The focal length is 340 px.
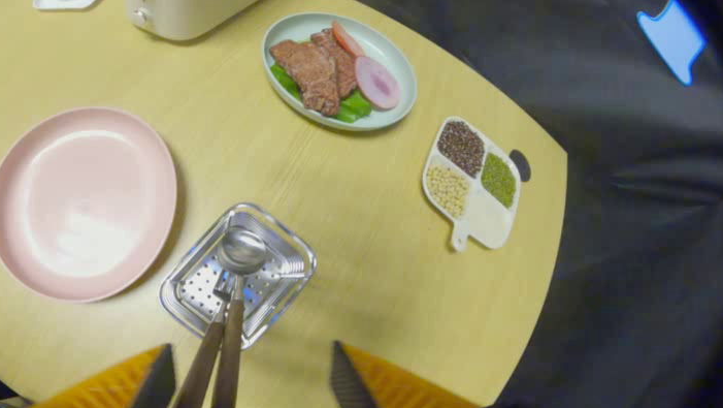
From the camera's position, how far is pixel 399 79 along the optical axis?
16.97 inches

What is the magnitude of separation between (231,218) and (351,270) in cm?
15.1

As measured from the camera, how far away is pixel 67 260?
218mm

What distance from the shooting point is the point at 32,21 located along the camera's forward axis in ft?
0.830

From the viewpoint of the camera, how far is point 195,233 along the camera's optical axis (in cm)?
28.4

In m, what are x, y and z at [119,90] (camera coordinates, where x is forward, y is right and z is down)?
(0.290, -0.261, -0.156)

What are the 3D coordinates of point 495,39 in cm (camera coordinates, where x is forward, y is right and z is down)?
(50.8, 26.8, -32.9)

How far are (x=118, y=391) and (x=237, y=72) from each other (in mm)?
387

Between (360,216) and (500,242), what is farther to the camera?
(500,242)

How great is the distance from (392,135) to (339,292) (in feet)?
0.720

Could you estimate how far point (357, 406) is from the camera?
0.101m

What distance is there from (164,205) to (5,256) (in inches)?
7.09

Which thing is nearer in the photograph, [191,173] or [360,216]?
[191,173]

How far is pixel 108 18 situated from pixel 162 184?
1.091ft

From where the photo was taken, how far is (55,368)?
0.599 feet

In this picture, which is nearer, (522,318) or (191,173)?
(191,173)

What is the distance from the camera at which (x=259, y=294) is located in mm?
283

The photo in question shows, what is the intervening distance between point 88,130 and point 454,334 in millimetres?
481

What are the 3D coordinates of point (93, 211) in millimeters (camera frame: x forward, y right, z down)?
(243, -246, 5)

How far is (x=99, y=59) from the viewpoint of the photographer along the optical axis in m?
0.288

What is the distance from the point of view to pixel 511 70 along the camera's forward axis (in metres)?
0.547
